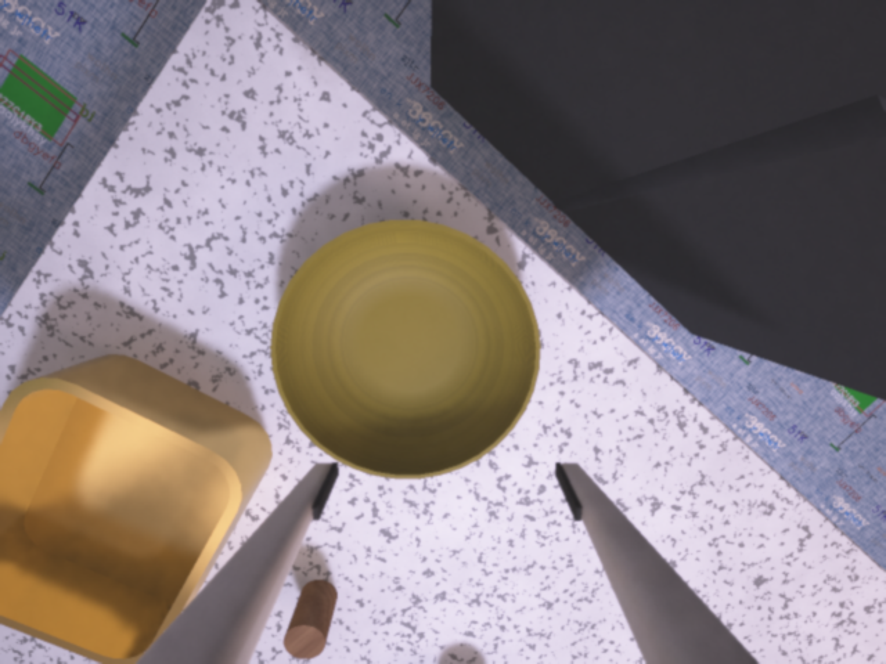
Q: Side of the bowl at (404, 349) with respect to the end effector: left or right? Use a full sentence.
A: To line up with the bowl at (404, 349), the gripper must shift left.
Q: The bowl at (404, 349) — depth? Use a full sentence.
A: The distance between the lens and the bowl at (404, 349) is 27.9cm.
Q: Fingertips: closer than 10cm to the cylinder at (310, 620)?
A: No
Q: From the gripper's perspective, how far above or below its aim is the bin at (116, 502)? Use a full sentence.
A: For the arm to point straight at the bin at (116, 502), its up/down shift in the gripper's own frame is 12.8cm down.
Q: What move in the plane normal to the approach direction makes the tool tip face the spot at (643, 484) head-on? Use a full sentence.
A: In the wrist camera view, aligning the jaws with the spot at (643, 484) takes a move of 15.3cm right and 12.5cm down.
Q: By how much should the gripper move forward to bring its tips level with the bin at (116, 502)? Use a full sentence.
A: The approach-axis offset between the TCP and the bin at (116, 502) is 14.9cm.
Q: How far away does the spot at (429, 407) sit from the point where this was shot? Tell me briefly.
A: The spot at (429, 407) is at a depth of 28.7cm.
